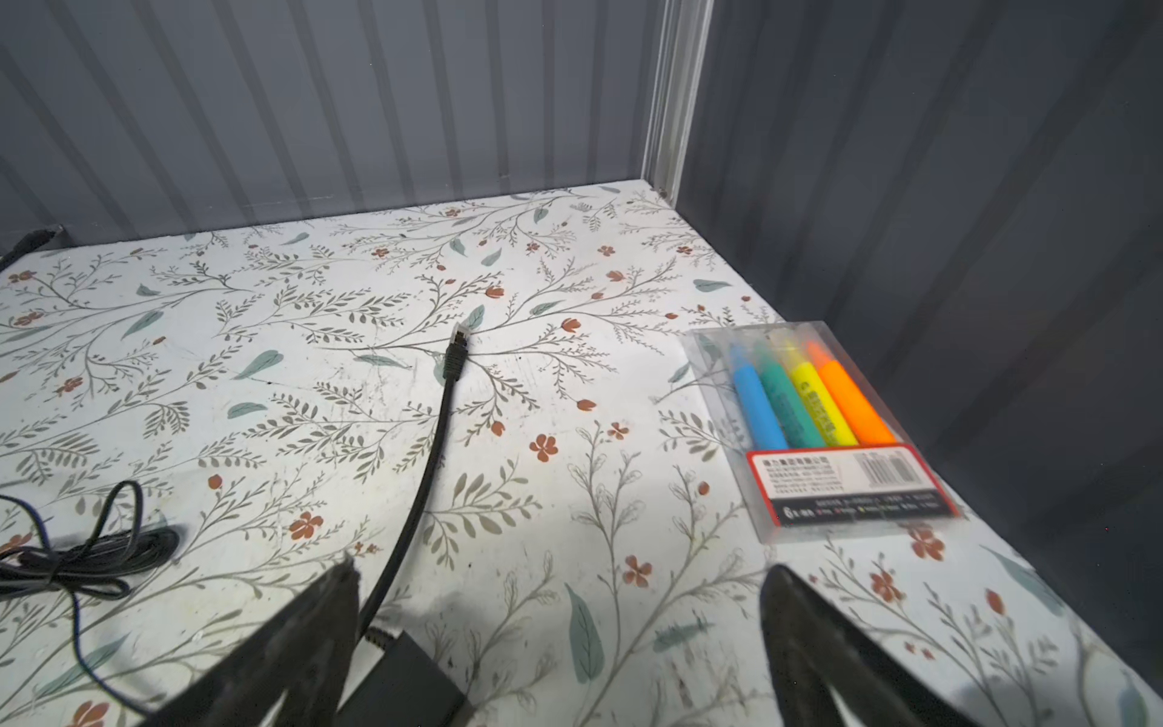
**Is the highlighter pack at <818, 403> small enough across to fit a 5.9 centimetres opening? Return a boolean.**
False

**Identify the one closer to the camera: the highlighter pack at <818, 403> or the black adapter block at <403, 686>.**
black adapter block

